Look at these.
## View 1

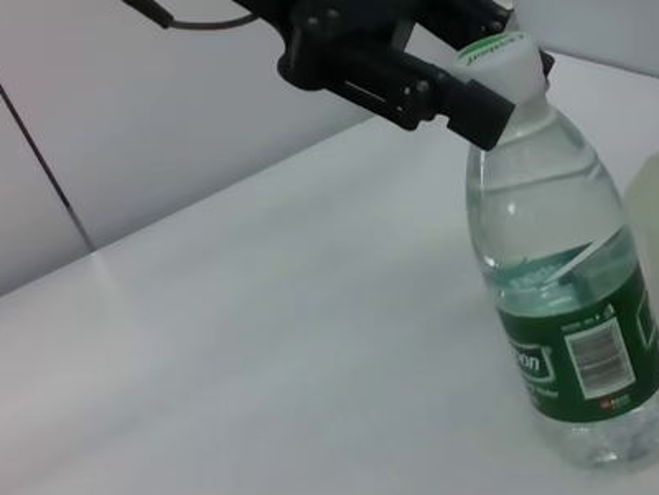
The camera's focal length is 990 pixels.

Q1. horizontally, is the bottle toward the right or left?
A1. right

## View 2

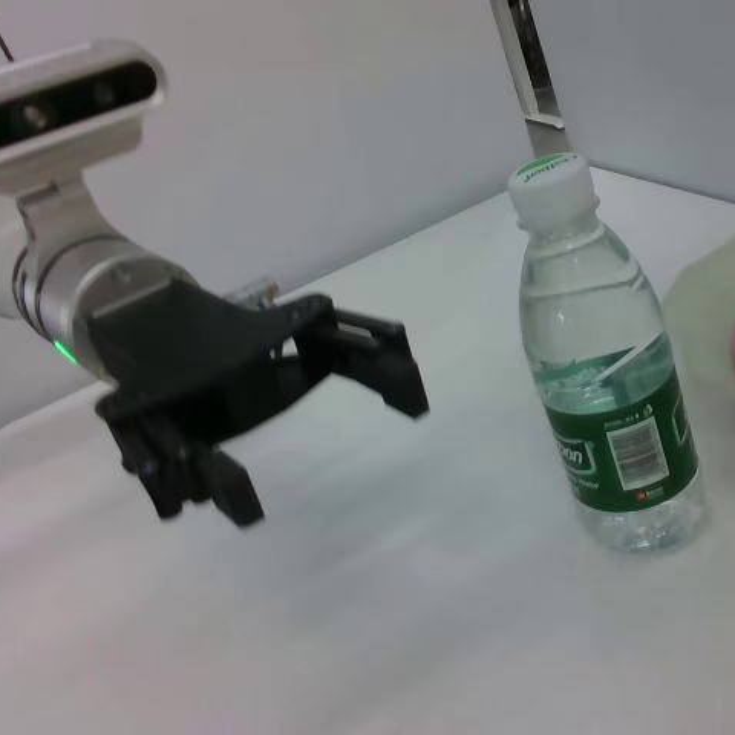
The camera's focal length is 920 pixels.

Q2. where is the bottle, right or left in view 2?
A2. right

